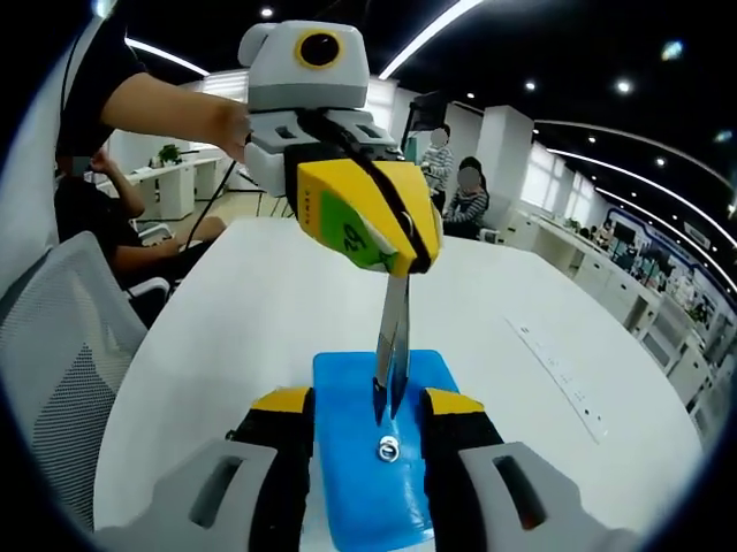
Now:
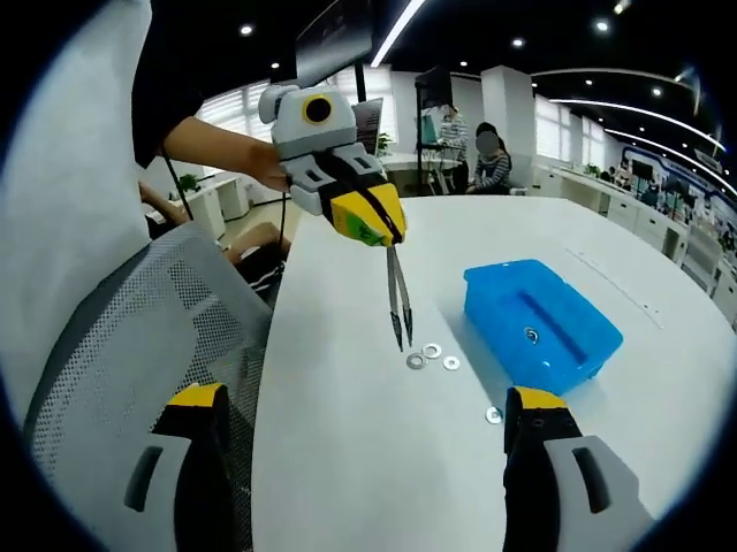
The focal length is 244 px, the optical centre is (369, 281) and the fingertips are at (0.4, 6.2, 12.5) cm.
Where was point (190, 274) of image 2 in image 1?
[61, 299]
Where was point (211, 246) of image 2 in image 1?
[96, 260]
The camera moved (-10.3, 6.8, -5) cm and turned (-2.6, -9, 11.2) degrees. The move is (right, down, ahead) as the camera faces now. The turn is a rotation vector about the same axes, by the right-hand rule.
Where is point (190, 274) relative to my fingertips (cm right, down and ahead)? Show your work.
Match in image 1: (61, 299)
Lens distortion: too large to triangulate
Estimated depth: about 20.7 cm
Right of the camera: about -18.8 cm
Down from the camera: about -0.7 cm
From the fingertips = (right, down, depth) - fingertips = (-18.8, -0.7, 20.7) - (0.4, 6.2, 12.5) = (-19.2, -6.9, 8.2) cm
Would the fingertips close on that exact spot? no
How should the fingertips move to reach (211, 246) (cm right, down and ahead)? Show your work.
Match in image 1: (96, 260)
Lens distortion: too large to triangulate
Estimated depth: about 23.9 cm
Right of the camera: about -18.4 cm
Down from the camera: about -4.0 cm
From the fingertips = (right, down, depth) - fingertips = (-18.4, -4.0, 23.9) - (0.4, 6.2, 12.5) = (-18.8, -10.2, 11.4) cm
Would the fingertips close on that exact spot? no
